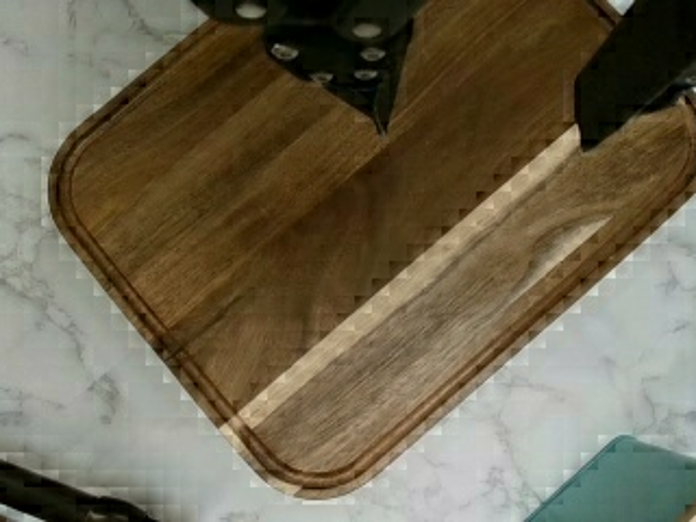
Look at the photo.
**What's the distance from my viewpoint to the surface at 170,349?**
That's 447 mm.

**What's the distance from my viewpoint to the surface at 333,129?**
That's 462 mm.

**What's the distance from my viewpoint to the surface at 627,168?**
That's 454 mm.

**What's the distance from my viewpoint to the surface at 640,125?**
That's 458 mm.

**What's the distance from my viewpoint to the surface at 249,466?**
That's 448 mm.

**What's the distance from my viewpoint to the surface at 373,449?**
That's 435 mm.

